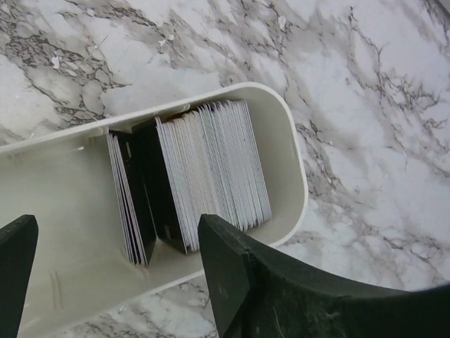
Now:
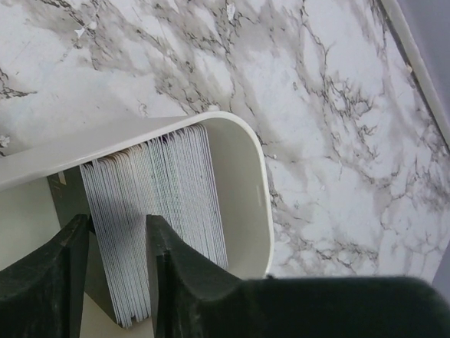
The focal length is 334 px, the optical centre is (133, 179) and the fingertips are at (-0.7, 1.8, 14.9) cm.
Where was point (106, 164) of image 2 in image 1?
[168, 125]
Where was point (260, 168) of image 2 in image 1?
[292, 136]
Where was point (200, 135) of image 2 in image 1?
[242, 107]
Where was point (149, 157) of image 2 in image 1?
[201, 122]
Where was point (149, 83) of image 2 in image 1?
[214, 78]
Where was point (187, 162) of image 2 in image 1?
[231, 128]
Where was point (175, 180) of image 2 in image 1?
[222, 141]
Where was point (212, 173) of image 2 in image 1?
[254, 139]
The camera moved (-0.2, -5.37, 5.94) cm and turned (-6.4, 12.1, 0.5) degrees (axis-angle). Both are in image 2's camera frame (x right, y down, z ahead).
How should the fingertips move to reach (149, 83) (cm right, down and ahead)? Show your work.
Match in image 1: (214, 78)
Lens distortion: small
With the camera's turn undone = (214, 78) rotated by (6.4, -12.1, -0.5) degrees = (143, 39)
Disparity in y = 39 - 83 = -44 px
Pixels from centre = 39 - 179 = -140 px
Depth = (focal length · move down - pixels from centre · move ahead) / disparity = (334 · (-5.37) - (-140) · 5.94) / (-44) = (-1793.58 - (-831.6)) / (-44) = -961.98 / (-44) = 21.9 cm
Right of the camera = (x - centre x) · depth / focal length = (149 - 133) · 21.9 / 334 = 1.0 cm
Down from the camera = (y - centre y) · depth / focal length = (83 - 179) · 21.9 / 334 = -6.3 cm
From the fingertips = (right, down, depth) - fingertips = (1.0, -6.3, 21.9) - (-0.7, 1.8, 14.9) = (1.7, -8.1, 7.0) cm
Between the fingers? no
